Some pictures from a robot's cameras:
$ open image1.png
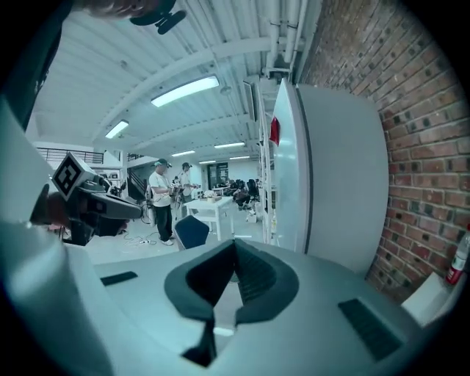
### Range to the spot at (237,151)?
4.28 meters.

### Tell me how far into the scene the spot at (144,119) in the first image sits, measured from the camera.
Somewhere near 2.25 meters.

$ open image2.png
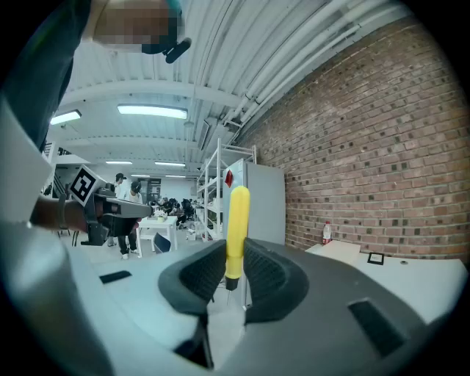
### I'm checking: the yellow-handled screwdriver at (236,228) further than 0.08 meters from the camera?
yes

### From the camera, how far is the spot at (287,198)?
1.21 meters from the camera.

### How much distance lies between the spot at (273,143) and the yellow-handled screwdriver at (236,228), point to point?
Looks like 1.60 meters.

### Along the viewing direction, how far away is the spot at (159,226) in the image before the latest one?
The depth is 1.85 meters.

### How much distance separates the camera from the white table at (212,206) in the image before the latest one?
Approximately 1.56 meters.

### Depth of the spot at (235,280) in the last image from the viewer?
Somewhere near 0.11 meters.

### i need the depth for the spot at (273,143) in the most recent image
Estimated at 1.47 meters.

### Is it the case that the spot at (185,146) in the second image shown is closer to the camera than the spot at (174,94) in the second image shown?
no

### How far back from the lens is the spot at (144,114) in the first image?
Roughly 2.09 meters from the viewpoint.

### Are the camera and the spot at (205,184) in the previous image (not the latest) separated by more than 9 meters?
no

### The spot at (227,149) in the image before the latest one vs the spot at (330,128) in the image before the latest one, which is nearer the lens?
I'd say the spot at (330,128) in the image before the latest one.

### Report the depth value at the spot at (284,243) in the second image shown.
Close to 1.10 meters.

